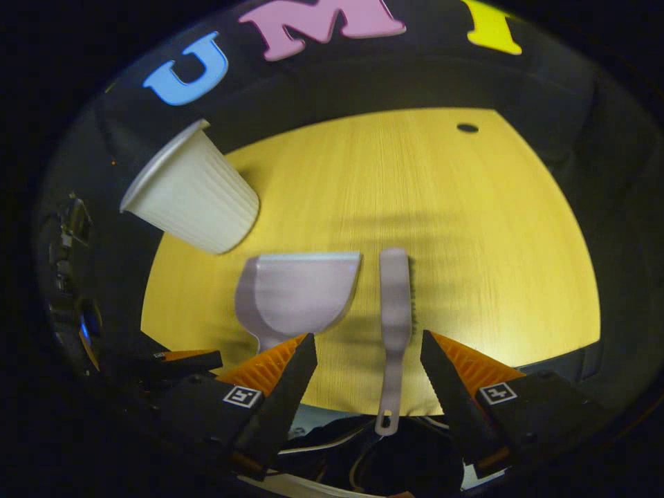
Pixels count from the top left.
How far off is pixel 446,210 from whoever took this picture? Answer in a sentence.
Pixel 446,210 sits about 10.5 inches away.
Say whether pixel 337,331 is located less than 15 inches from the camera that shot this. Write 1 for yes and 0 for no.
1
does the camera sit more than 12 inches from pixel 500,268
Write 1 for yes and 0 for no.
0
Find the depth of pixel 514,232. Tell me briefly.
Roughly 8.7 inches.
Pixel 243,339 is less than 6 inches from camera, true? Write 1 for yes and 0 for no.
0
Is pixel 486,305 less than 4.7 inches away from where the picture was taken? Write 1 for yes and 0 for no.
0
